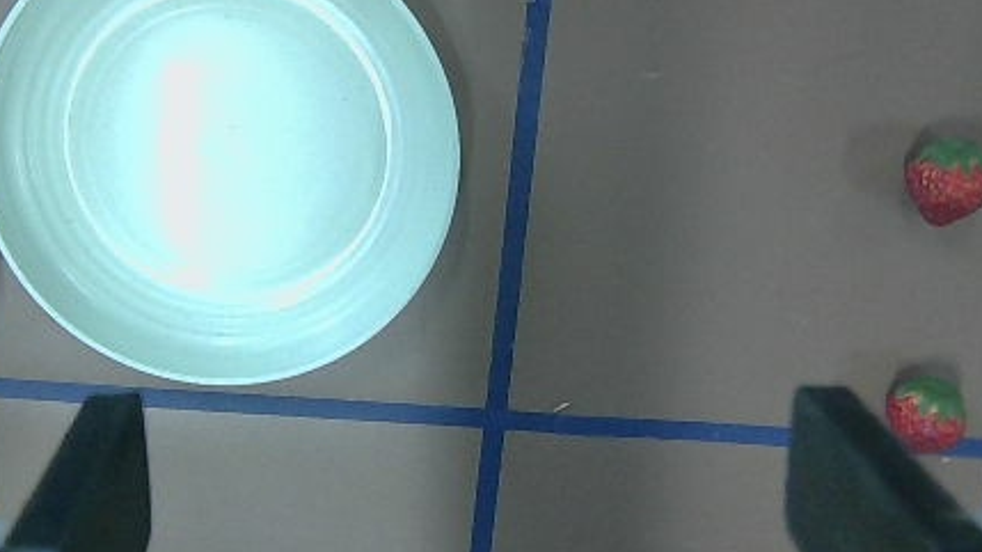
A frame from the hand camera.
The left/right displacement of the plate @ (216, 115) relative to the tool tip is 9.0 cm to the left.
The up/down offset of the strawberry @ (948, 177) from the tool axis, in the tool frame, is 2.8 cm down.
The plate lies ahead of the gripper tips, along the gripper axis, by 29.1 cm.
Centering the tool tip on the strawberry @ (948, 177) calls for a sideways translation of 20.8 cm to the right.
